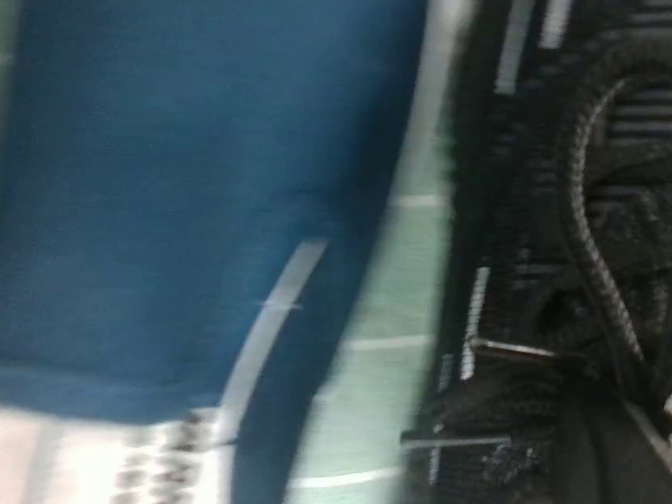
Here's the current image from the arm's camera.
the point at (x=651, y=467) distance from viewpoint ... 92 millimeters.
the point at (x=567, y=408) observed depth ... 107 millimeters.
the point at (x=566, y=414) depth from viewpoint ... 107 millimeters.
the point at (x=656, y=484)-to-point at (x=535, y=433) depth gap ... 55 millimeters.
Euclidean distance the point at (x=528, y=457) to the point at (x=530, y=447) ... 3 millimeters.
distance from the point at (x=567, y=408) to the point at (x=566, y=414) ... 1 millimeter.
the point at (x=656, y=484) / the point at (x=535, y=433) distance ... 55 millimeters.
